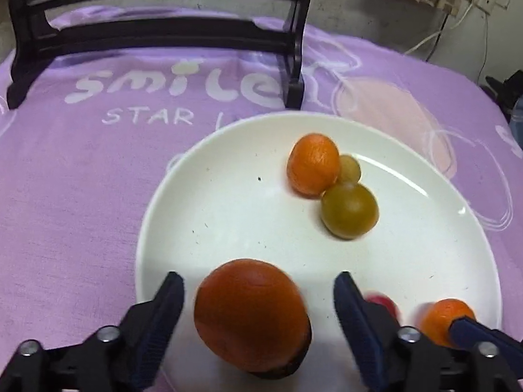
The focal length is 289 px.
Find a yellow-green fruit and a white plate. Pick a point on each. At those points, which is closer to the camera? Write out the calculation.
Yellow-green fruit: pixel (349, 210), depth ≈ 17.8 cm
White plate: pixel (225, 198), depth ≈ 20.0 cm
Comparison: 17.8 < 20.0
Closer to the camera: yellow-green fruit
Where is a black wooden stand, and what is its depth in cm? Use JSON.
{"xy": [150, 38], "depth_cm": 27.7}
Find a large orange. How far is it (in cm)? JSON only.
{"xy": [251, 322], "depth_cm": 8.8}
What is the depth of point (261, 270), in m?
0.098
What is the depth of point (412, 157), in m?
0.227
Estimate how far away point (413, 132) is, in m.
0.281
